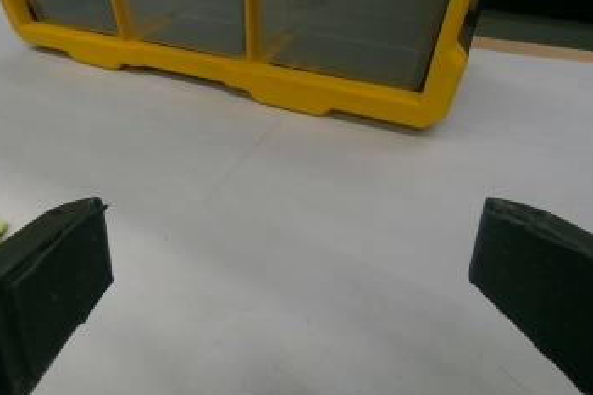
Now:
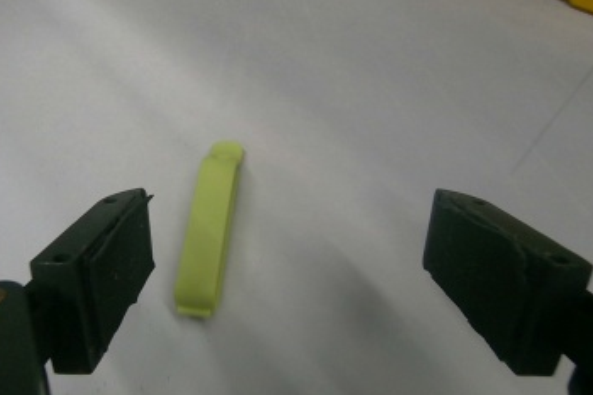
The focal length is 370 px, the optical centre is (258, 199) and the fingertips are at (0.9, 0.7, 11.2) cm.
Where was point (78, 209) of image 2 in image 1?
out of view
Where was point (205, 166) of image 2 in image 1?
out of view
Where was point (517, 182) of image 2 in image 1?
[207, 208]
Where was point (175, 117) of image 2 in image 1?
out of view
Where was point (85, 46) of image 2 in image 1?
out of view
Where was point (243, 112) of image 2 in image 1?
[13, 199]
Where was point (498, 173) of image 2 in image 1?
[196, 205]
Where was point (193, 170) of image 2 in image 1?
out of view
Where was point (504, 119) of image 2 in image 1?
[204, 172]
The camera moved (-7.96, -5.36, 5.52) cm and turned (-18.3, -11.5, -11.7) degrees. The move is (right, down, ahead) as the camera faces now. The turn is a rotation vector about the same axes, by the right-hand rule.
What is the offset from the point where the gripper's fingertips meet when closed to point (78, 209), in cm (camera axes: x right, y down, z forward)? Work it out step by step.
Same point in image 1: out of view, so can't triangulate
Depth by eye ≈ 14.2 cm
Right of the camera = (x - centre x) × depth / focal length = (78 - 258) × 14.2 / 370 = -6.9 cm
Down from the camera = (y - centre y) × depth / focal length = (209 - 199) × 14.2 / 370 = 0.4 cm
From the fingertips = (right, down, depth) - fingertips = (-6.9, 0.4, 14.2) - (0.9, 0.7, 11.2) = (-7.8, -0.3, 3.0) cm
If I closed now, would that point be between the fingertips? no
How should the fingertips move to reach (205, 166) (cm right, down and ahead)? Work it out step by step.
Same point in image 1: out of view, so can't triangulate
Depth by eye ≈ 13.3 cm
Right of the camera = (x - centre x) × depth / focal length = (205 - 258) × 13.3 / 370 = -1.9 cm
Down from the camera = (y - centre y) × depth / focal length = (166 - 199) × 13.3 / 370 = -1.2 cm
From the fingertips = (right, down, depth) - fingertips = (-1.9, -1.2, 13.3) - (0.9, 0.7, 11.2) = (-2.8, -1.9, 2.1) cm
If I closed now, would that point be between the fingertips? no
